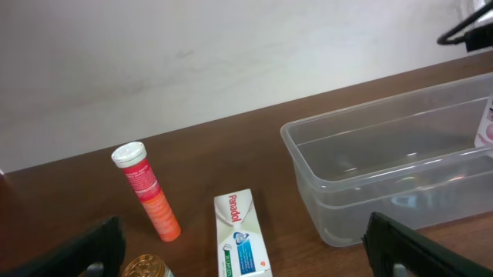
Is there more horizontal room between the white cap at (129, 154) and the right edge of the photo than between it and the left edge? Answer in JSON.
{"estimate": "yes"}
Which way, left or right, should the robot turn its wrist to bring the white cap at (129, 154) to the middle of the picture? Answer in JSON.
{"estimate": "left"}
